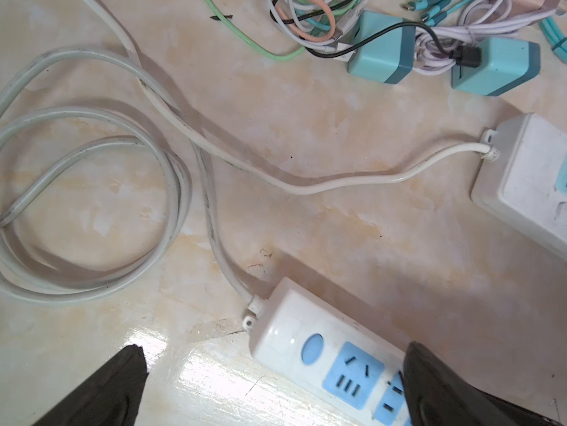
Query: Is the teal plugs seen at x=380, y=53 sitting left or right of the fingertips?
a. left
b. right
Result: b
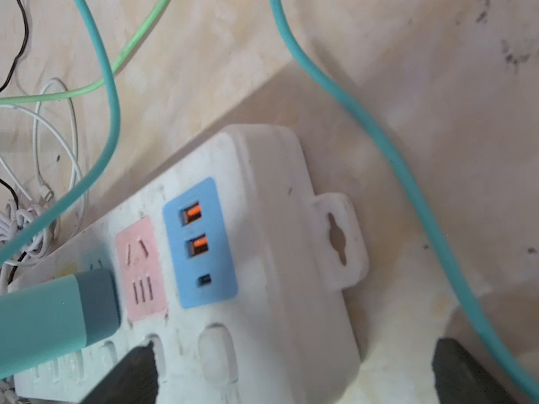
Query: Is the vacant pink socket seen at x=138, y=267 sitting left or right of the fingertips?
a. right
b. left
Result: b
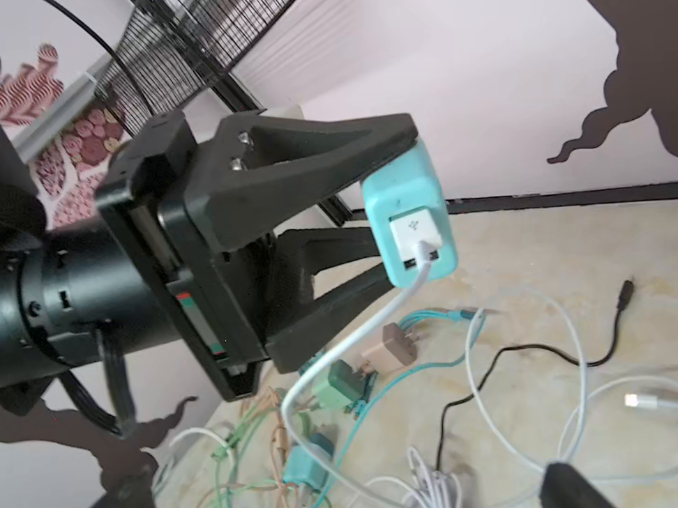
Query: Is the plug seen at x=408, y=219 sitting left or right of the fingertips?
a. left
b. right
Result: b
